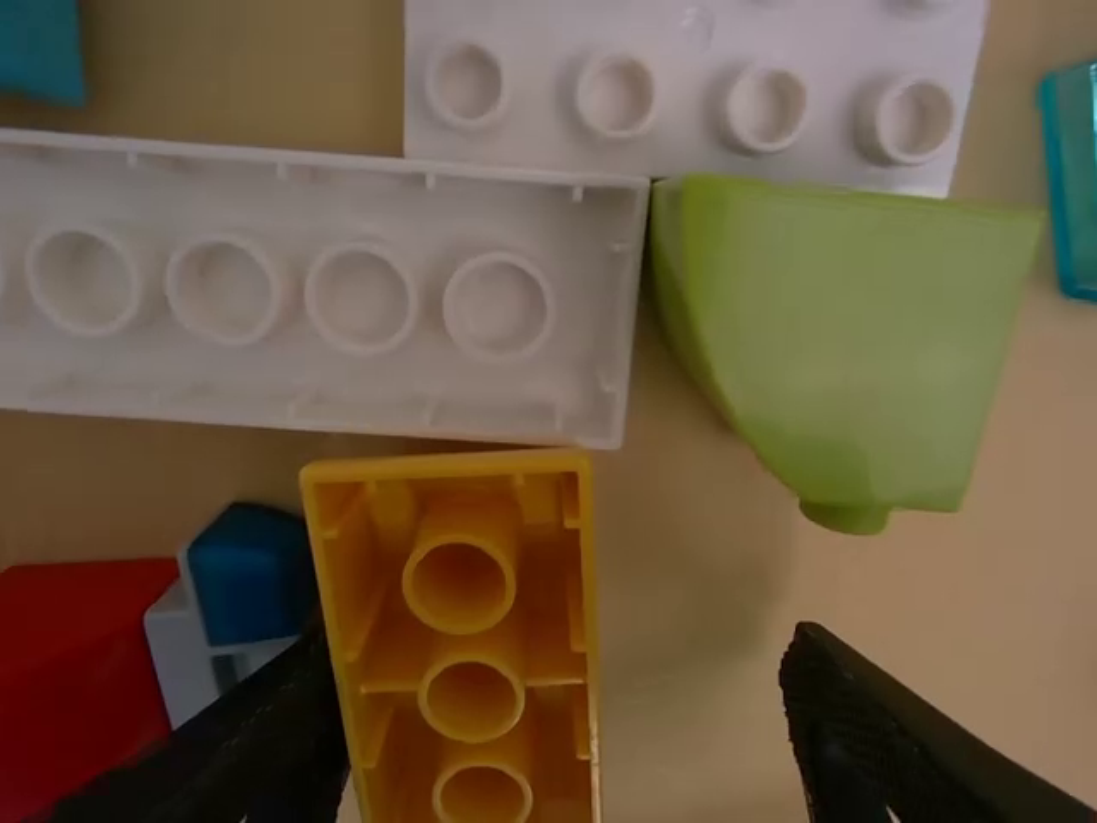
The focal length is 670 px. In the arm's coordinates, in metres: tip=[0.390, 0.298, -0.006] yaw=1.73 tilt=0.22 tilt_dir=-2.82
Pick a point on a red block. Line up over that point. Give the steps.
Red block: at (81, 707)
Where the gripper would land: (566, 660)
Error right in the image ≈ -0.062 m
Error up in the image ≈ 0.000 m
Image right, in the arm's axes = (cos(yaw), sin(yaw)) = (cos(1.73), sin(1.73)) = (-0.159, 0.987)
Image up, in the arm's axes = (-sin(yaw), cos(yaw)) = (-0.987, -0.159)
Move = error right * image right + error up * image up = -0.062 * (-0.159, 0.987) + 0.000 * (-0.987, -0.159) = (0.010, -0.061) m
New position = tip + move = (0.390, 0.298) + (0.010, -0.061) = (0.400, 0.237) m
Distance to move = sqrt(0.010^2 + (-0.061)^2) = 0.062 m
Lined up to begin with (within 0.02 m)? 0.062 >= 0.02, so no
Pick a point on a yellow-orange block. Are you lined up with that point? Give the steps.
Yellow-orange block: at (455, 558)
Where the gripper would land: (566, 660)
Error right in the image ≈ -0.014 m
Error up in the image ≈ 0.019 m
Image right, in the arm's axes = (cos(yaw), sin(yaw)) = (cos(1.73), sin(1.73)) = (-0.159, 0.987)
Image up, in the arm's axes = (-sin(yaw), cos(yaw)) = (-0.987, -0.159)
Move = error right * image right + error up * image up = -0.014 * (-0.159, 0.987) + 0.019 * (-0.987, -0.159) = (-0.017, -0.017) m
New position = tip + move = (0.390, 0.298) + (-0.017, -0.017) = (0.373, 0.281) m
Distance to move = sqrt((-0.017)^2 + (-0.017)^2) = 0.024 m
Lined up (within 0.02 m)? 0.024 >= 0.02, so no
